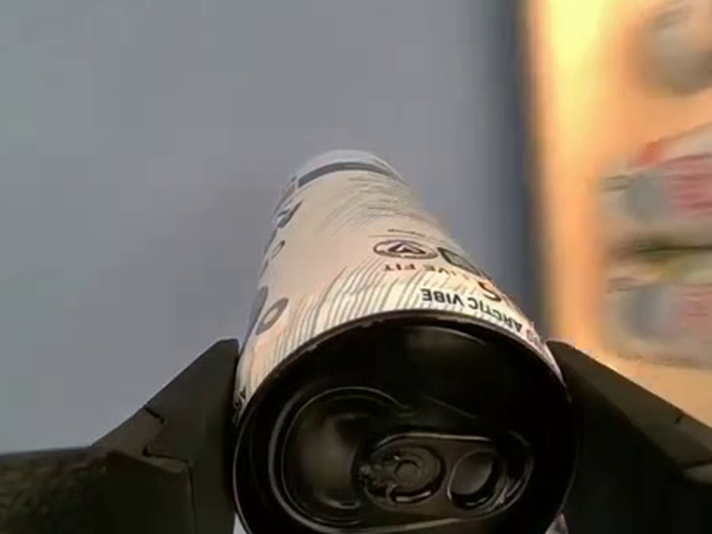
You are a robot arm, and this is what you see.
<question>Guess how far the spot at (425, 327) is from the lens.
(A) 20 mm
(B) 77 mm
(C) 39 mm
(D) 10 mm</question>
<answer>(B)</answer>
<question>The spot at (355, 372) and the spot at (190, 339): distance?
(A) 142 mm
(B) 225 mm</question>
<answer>(B)</answer>
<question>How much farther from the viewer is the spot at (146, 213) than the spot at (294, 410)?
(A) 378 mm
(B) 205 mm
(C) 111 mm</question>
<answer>(B)</answer>
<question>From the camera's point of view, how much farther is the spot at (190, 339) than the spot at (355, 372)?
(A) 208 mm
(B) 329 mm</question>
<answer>(A)</answer>
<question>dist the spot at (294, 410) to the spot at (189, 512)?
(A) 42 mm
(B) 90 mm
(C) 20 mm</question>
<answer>(C)</answer>
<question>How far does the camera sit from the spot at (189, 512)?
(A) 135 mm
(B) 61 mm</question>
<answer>(B)</answer>
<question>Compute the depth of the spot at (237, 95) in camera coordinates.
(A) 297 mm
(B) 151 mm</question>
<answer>(A)</answer>
